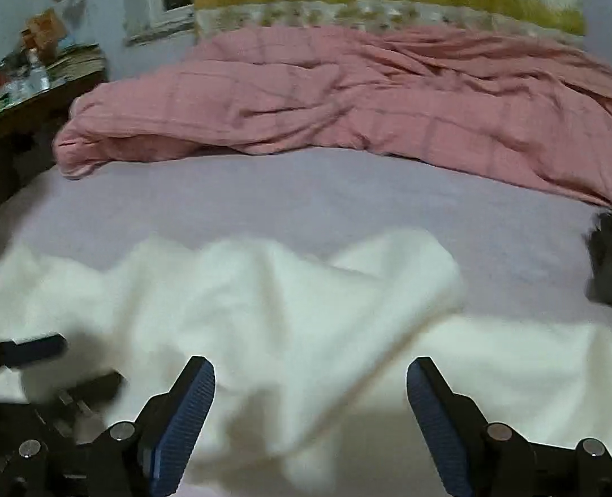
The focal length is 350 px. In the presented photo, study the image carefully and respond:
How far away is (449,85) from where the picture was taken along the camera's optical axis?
2.053 ft

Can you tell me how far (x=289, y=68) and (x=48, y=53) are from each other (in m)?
1.323

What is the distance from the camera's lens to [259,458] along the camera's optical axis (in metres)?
0.154

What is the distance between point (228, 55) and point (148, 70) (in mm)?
834

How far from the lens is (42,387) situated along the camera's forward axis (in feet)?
0.707

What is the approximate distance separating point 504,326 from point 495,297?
0.339ft

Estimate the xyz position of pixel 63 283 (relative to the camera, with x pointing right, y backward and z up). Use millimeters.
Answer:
(-252, -295, -32)

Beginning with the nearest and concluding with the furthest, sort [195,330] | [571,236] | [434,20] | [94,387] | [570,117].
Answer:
[94,387] < [195,330] < [571,236] < [570,117] < [434,20]

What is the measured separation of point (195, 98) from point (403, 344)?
0.588 meters

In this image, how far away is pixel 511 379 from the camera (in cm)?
18.8

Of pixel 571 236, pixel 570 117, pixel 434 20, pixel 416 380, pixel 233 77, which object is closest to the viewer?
pixel 416 380

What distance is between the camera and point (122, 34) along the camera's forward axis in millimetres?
1195

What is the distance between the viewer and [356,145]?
626 millimetres

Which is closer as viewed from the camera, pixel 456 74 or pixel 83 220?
pixel 83 220

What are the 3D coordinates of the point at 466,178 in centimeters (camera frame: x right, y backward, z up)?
(25.4, -50.5, 11.4)

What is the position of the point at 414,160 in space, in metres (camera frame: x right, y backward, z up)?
(0.186, -0.567, 0.154)

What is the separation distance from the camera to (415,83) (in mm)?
637

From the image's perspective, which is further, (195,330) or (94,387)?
(195,330)

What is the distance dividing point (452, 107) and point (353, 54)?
0.941 ft

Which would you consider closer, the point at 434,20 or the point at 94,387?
the point at 94,387

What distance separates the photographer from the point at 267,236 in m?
0.408

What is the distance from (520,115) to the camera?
18.55 inches

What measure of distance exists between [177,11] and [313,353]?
1663 millimetres
